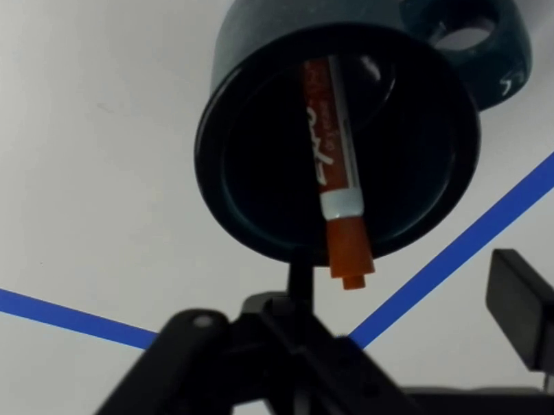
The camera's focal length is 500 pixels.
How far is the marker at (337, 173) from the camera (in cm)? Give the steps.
Real size ≈ 1.6 cm
Edge pixels: (316, 177), (357, 171)
Apparent size = √((357 − 316)² + (177 − 171)²) = 41 px
Distance from the camera = focal length × real size / apparent size = 500 × 1.6 / 41 = 19.5 cm
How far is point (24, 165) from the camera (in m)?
0.270
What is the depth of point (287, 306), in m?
0.122
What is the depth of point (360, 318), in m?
0.396
